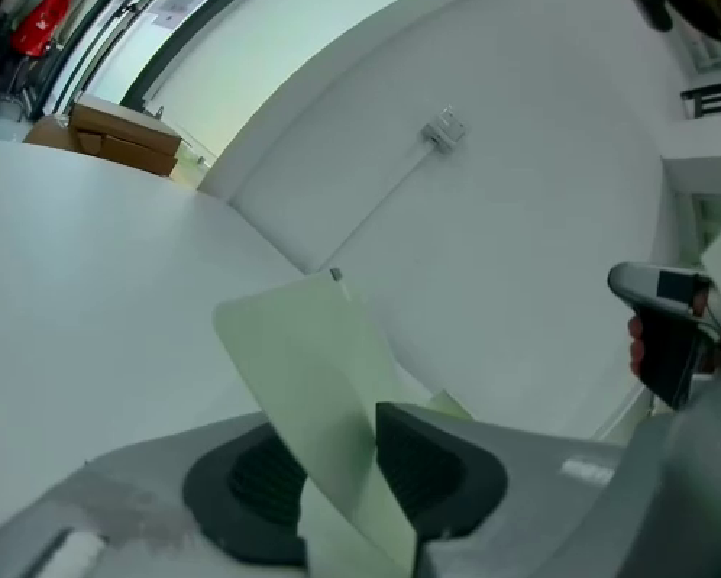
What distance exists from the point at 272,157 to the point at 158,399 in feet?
1.778

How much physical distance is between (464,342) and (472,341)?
29 mm

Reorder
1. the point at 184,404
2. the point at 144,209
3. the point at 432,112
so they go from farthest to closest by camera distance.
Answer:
the point at 432,112 > the point at 144,209 > the point at 184,404

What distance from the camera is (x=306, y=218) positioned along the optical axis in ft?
1.648

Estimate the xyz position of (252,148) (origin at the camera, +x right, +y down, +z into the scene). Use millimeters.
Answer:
(-250, -341, 434)

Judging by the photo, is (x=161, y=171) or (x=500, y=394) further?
(x=500, y=394)

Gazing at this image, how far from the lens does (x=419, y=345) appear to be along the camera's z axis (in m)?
0.600

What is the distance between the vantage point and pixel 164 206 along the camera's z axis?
238 millimetres

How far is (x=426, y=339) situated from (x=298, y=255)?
412mm

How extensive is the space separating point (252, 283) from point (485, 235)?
57.0cm

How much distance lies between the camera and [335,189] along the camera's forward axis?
1.618 feet

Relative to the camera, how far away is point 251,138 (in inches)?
16.73

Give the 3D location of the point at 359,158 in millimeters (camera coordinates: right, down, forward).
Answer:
(3, -313, 482)

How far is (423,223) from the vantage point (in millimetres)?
531

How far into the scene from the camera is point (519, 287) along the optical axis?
0.585m

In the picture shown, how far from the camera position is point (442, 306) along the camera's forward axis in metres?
0.580

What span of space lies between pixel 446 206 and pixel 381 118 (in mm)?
271

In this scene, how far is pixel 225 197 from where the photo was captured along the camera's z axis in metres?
0.455

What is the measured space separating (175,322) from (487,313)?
0.692 m

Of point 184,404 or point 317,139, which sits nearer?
point 184,404

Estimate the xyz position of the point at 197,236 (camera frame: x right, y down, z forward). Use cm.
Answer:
(-23.4, -7.8, 26.2)

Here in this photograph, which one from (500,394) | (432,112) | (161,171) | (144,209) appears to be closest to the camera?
(144,209)

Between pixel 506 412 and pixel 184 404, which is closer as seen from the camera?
pixel 184 404
